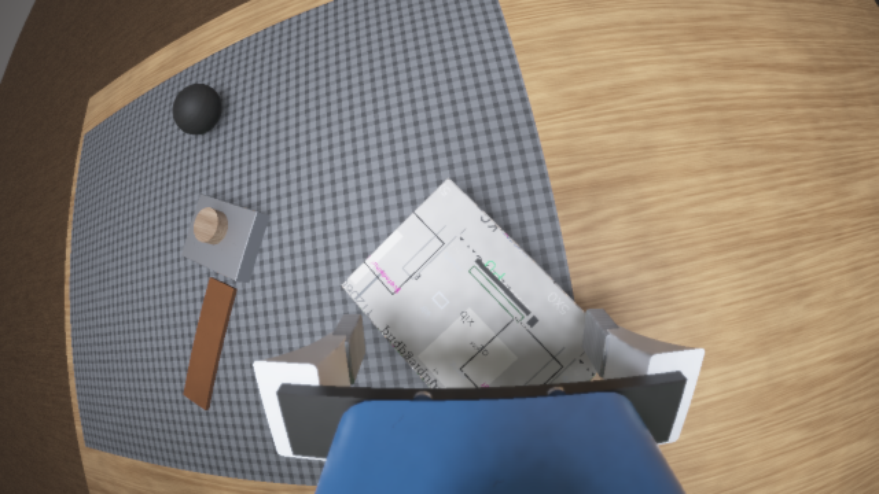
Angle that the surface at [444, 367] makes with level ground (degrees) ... 0°
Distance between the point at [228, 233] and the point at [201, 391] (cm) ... 12.2 centimeters
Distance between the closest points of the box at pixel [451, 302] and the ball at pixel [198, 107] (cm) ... 18.7 centimeters
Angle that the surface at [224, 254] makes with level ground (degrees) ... 0°
